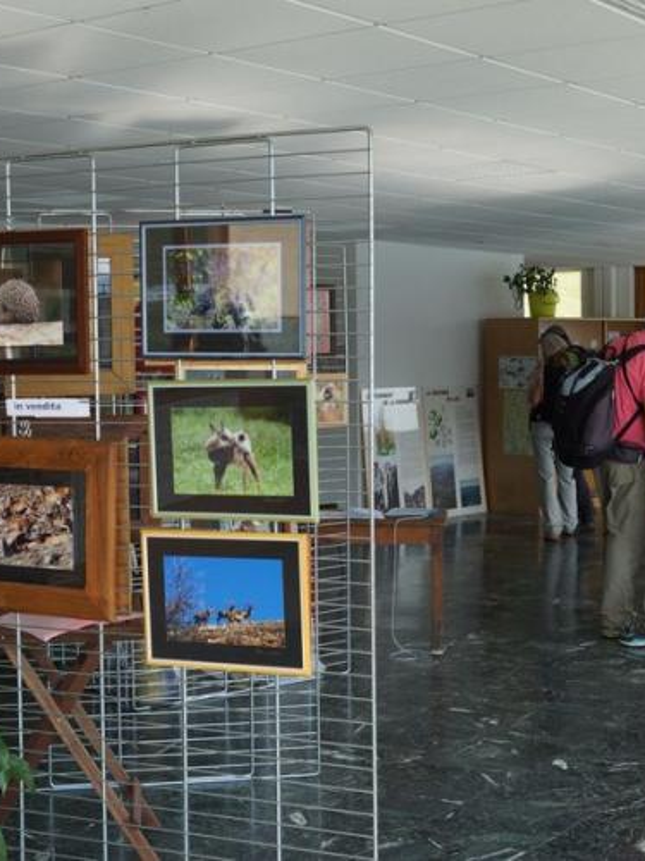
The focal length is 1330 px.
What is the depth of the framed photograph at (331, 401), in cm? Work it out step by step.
Edges: (330, 373), (335, 427)
True size ≈ 24.6 cm
Apparent size = √((335 - 330)² + (427 - 373)²) = 54 px
Distance = focal length × true size / apparent size = 1330 × 24.6 / 54 = 605.9 cm
